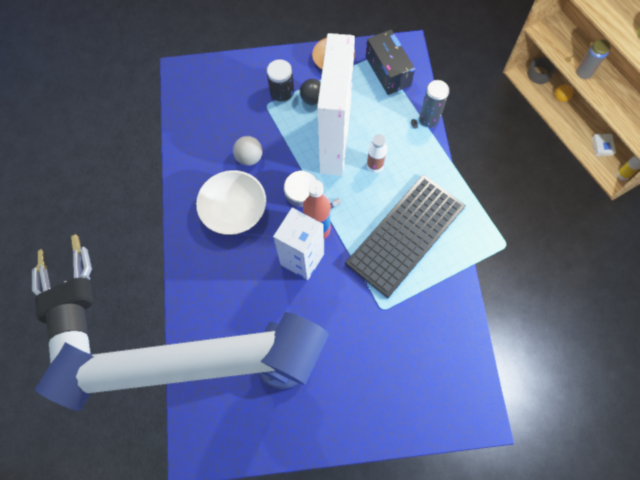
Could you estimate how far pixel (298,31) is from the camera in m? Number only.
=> 2.55
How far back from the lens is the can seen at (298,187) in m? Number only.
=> 1.37
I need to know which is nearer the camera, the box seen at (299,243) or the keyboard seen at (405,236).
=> box
